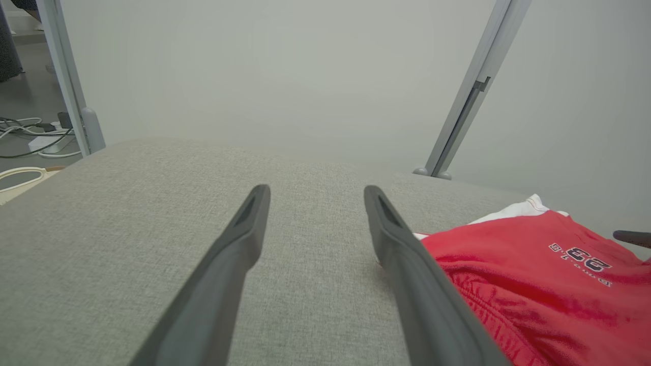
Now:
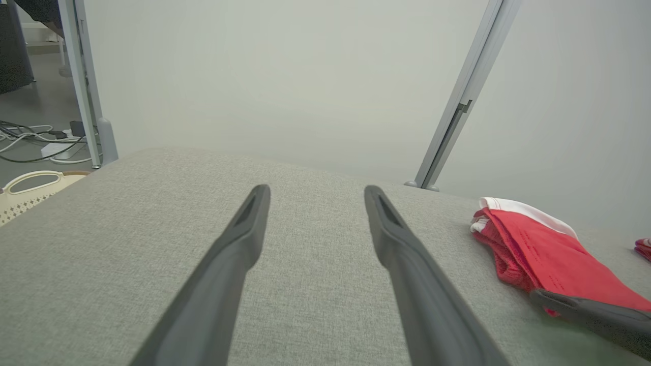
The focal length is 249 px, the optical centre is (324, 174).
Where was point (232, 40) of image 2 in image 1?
[220, 15]
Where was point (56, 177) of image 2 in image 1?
[38, 173]
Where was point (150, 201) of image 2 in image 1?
[118, 205]
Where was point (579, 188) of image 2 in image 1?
[601, 173]
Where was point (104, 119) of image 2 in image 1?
[88, 109]
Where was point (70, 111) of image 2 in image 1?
[57, 102]
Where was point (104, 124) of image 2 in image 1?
[88, 114]
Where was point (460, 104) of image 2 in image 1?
[476, 82]
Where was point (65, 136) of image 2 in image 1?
[53, 128]
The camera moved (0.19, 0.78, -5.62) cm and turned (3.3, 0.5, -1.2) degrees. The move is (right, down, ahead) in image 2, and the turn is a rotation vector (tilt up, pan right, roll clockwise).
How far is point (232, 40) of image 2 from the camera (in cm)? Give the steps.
In image 1: (220, 15)
Lens distortion: small
Without the rotation = (220, 15) rotated by (-3.3, -0.5, 1.2) degrees = (224, 32)
Shift in x = 224 - 232 = -8 px, too small to triangulate
Depth by eye: about 62.6 cm
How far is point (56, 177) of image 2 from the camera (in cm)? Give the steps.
In image 1: (38, 173)
Lens distortion: too large to triangulate
Depth by eye: about 63.9 cm
